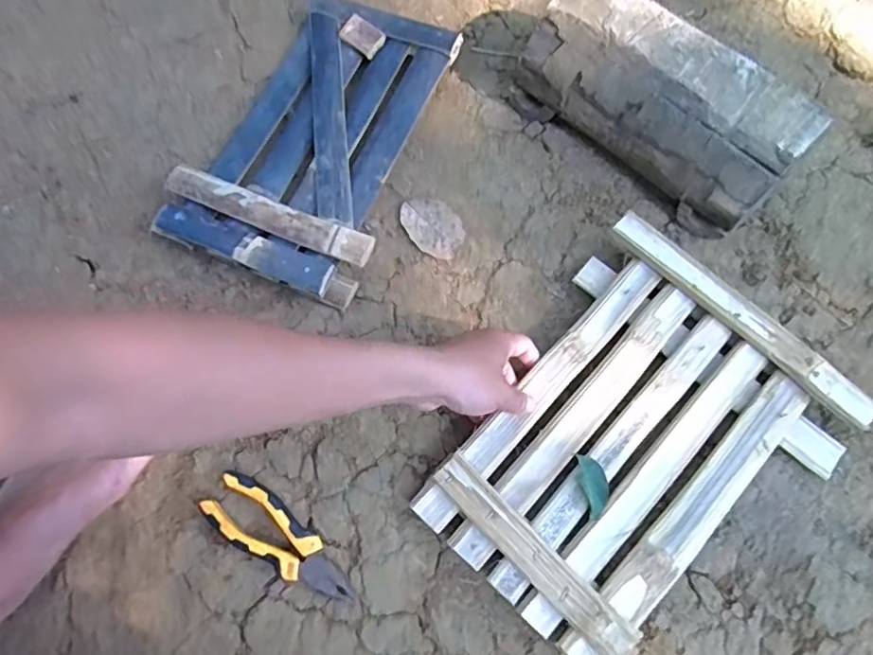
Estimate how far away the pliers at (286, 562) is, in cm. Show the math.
Opposite edges: (221, 478), (354, 597)
Physical size across the line of sight ≈ 15.2 cm
Apparent size = sqrt((354 - 221)^2 + (597 - 478)^2) = 178 px
Focal length ≈ 580 px
Distance = focal length * physical size / apparent size = 580 * 15.2 / 178 = 49.5 cm
